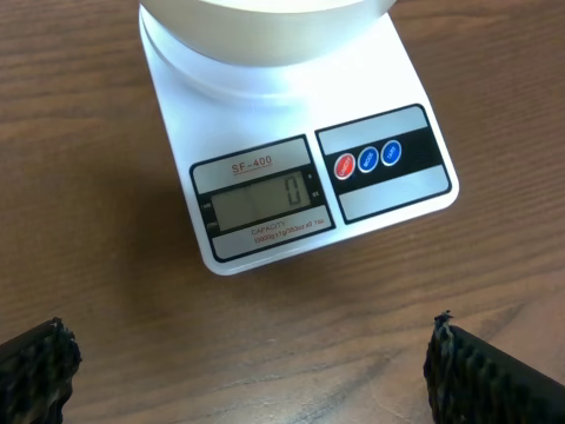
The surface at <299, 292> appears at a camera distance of 21 centimetres.
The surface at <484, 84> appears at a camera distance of 26 centimetres.
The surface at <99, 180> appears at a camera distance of 22 centimetres.
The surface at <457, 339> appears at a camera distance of 9 centimetres.
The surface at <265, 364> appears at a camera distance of 20 centimetres.
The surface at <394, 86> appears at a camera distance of 23 centimetres.
